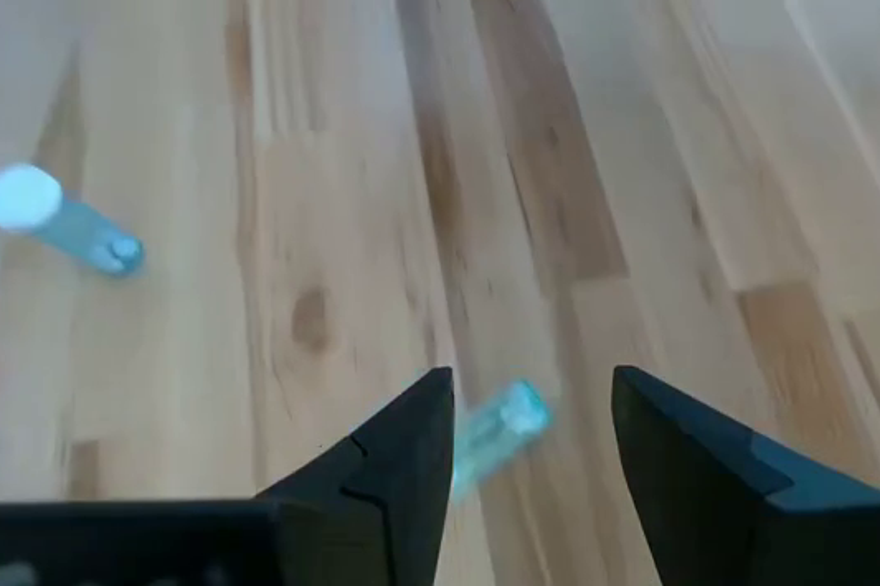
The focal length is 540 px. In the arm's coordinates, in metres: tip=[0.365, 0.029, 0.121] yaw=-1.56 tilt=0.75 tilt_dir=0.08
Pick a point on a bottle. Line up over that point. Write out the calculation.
Bottle: at (497, 425)
Where the gripper would land: (536, 454)
Error right in the image ~ -0.016 m
Error up in the image ~ 0.010 m
Image right, in the arm's axes = (cos(yaw), sin(yaw)) = (cos(-1.56), sin(-1.56)) = (0.011, -1.000)
Image up, in the arm's axes = (-sin(yaw), cos(yaw)) = (1.000, 0.011)
Move = error right * image right + error up * image up = -0.016 * (0.011, -1.000) + 0.010 * (1.000, 0.011) = (0.010, 0.016) m
Goal = tip + move = (0.365, 0.029) + (0.010, 0.016) = (0.375, 0.045) m
Length of the move = sqrt(0.010**2 + 0.016**2) = 0.019 m
Lined up already (within 0.02 m)? 0.019 < 0.02, so yes
